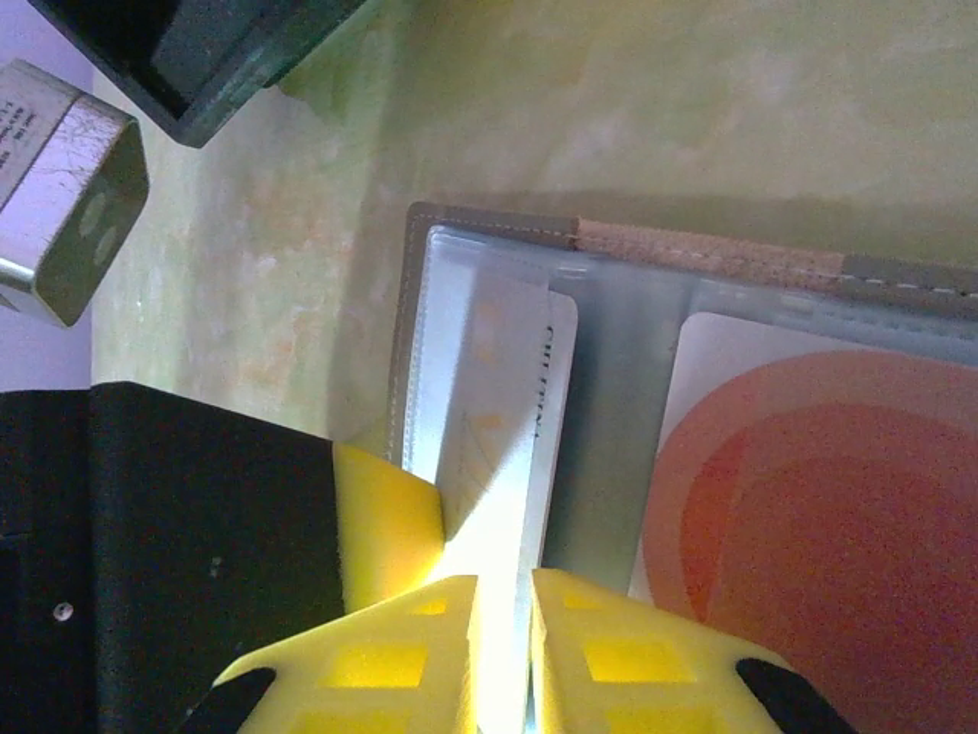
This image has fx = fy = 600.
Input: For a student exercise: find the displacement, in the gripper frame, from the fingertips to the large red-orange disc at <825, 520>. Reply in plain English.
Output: To get to the large red-orange disc at <825, 520>: 4.2 cm to the right, 2.1 cm up and 0.7 cm back.
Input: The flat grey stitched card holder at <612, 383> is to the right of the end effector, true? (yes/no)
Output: Yes
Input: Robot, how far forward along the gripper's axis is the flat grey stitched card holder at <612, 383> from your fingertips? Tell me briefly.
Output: Estimated 2.5 cm.
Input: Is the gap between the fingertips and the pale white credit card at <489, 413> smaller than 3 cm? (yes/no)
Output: No
